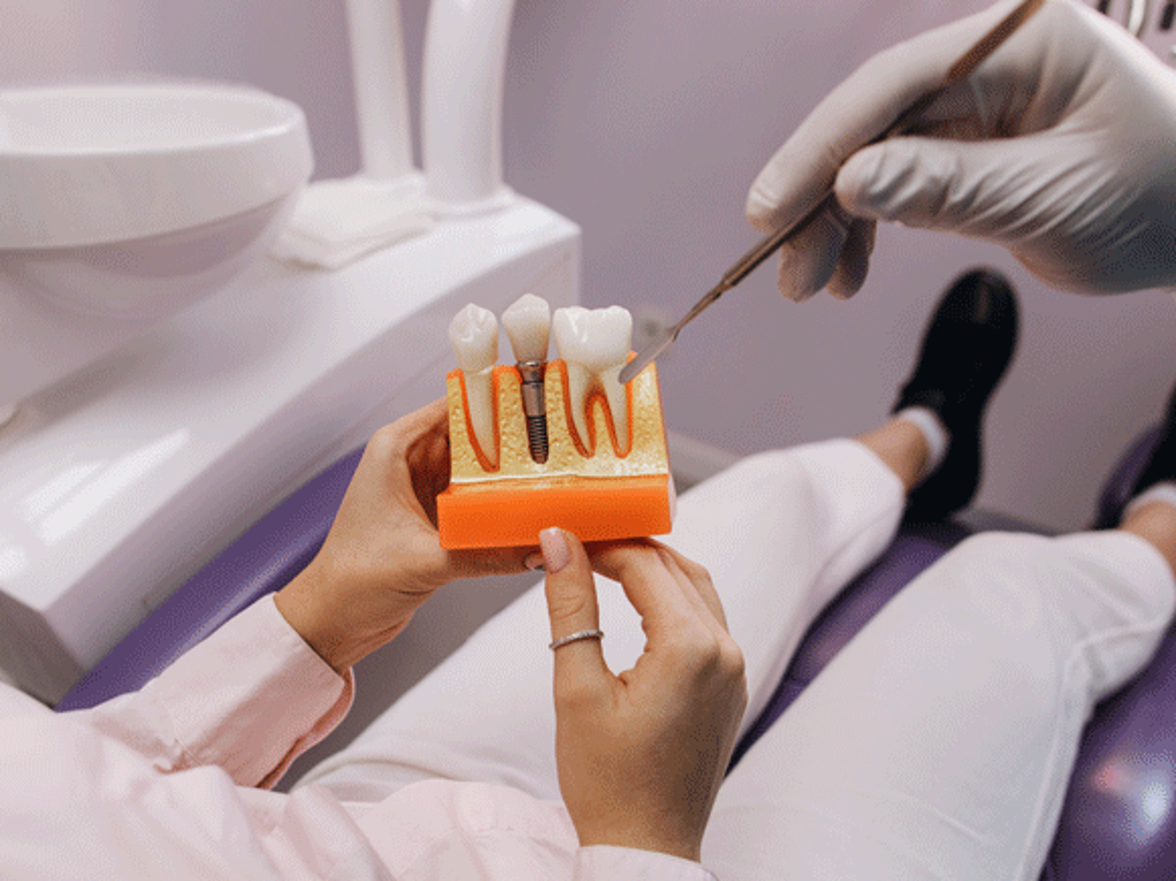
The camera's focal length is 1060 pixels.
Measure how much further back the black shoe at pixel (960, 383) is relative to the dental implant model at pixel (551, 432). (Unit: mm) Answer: 447 millimeters.
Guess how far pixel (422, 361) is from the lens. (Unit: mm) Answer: 652 millimeters.
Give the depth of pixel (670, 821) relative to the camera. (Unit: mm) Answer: 337 millimeters.
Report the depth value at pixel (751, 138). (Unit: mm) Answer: 901 millimeters.
